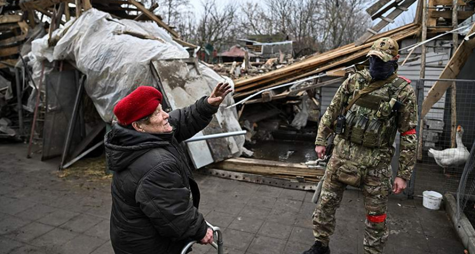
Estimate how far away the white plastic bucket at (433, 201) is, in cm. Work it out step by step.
Edges: (422, 199), (442, 199)
Physical size ≈ 26.8 cm
Size in the image = 442 - 422 = 20 px
Focal length ≈ 310 px
Distance = focal length · physical size / size in the image = 310 · 26.8 / 20 = 415.4 cm
